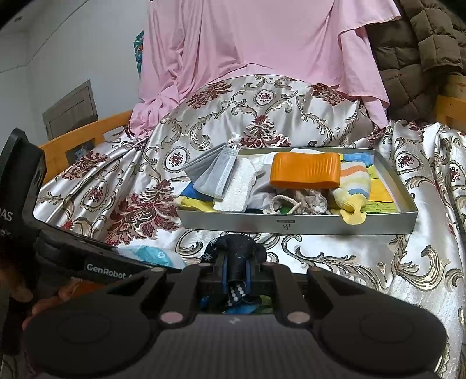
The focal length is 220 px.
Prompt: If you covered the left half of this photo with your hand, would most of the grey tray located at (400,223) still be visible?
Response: yes

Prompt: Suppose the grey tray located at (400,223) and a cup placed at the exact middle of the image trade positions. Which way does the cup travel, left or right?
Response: right

